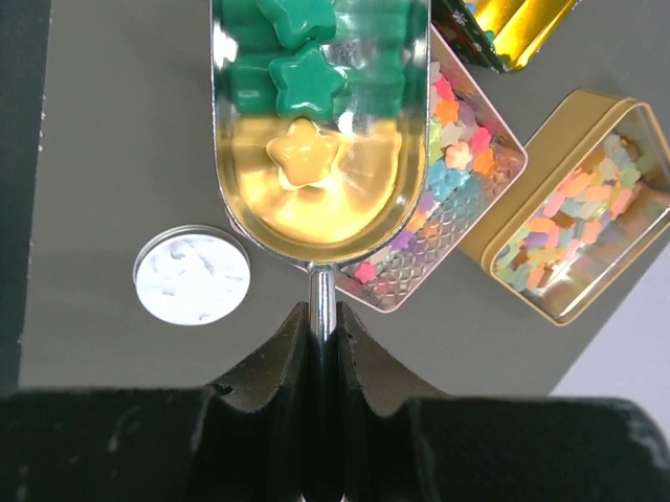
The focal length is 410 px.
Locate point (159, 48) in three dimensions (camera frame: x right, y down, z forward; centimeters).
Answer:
(-10.2, -12.0, 23.7)

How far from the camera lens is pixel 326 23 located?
0.10 m

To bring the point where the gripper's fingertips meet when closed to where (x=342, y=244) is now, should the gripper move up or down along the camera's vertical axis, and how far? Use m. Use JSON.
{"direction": "up", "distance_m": 0.023}

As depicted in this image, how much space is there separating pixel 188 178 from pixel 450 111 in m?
0.20

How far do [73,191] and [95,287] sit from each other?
2.95 inches

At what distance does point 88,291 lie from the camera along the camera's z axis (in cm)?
29.8

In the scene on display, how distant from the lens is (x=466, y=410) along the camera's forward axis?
3.3cm

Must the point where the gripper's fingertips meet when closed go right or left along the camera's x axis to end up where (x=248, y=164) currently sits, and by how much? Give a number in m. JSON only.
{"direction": "left", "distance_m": 0.021}

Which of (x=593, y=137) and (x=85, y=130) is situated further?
(x=593, y=137)

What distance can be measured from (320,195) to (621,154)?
1.383ft

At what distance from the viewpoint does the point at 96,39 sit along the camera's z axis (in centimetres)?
22.4

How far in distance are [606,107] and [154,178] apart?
35.6 cm

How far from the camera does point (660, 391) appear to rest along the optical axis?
0.54 metres

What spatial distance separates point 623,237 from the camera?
45.6 cm

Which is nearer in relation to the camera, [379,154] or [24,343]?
[379,154]

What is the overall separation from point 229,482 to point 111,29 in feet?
0.85

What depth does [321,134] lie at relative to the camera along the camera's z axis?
113 millimetres

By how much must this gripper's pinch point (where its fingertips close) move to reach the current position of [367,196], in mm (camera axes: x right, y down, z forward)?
(13, -37, -29)

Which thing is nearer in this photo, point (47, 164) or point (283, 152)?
point (283, 152)

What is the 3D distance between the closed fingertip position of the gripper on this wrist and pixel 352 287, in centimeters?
19.7

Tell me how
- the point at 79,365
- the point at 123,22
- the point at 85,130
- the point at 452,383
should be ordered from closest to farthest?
the point at 123,22, the point at 85,130, the point at 79,365, the point at 452,383

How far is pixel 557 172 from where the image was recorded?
34.1 centimetres

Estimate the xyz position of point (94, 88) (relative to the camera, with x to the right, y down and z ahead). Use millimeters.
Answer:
(-139, -97, 235)

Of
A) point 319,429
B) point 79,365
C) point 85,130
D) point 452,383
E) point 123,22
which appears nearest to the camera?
point 319,429

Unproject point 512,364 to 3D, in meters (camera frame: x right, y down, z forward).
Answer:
(0.249, 0.154, 0.571)

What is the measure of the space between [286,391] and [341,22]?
9.2 cm

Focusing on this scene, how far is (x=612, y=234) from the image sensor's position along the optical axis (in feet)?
1.52
